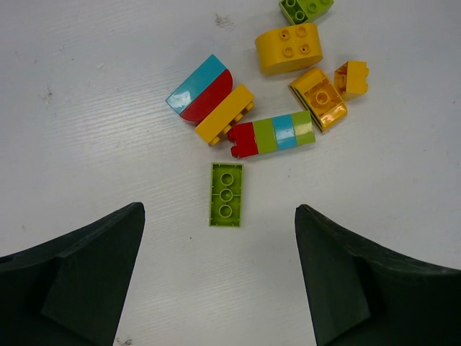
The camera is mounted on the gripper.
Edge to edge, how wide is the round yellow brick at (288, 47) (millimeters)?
The real width of the round yellow brick at (288, 47) is roughly 59mm.
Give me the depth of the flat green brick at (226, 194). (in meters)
Looking through the camera, the flat green brick at (226, 194) is about 0.281m away.
